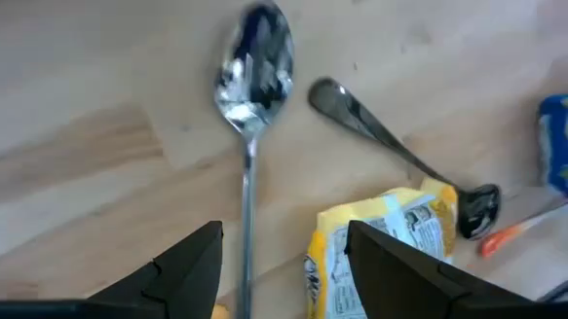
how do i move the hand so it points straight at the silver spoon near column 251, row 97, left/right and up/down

left by 1.4 cm, up by 3.9 cm

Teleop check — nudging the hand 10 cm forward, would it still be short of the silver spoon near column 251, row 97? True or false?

false

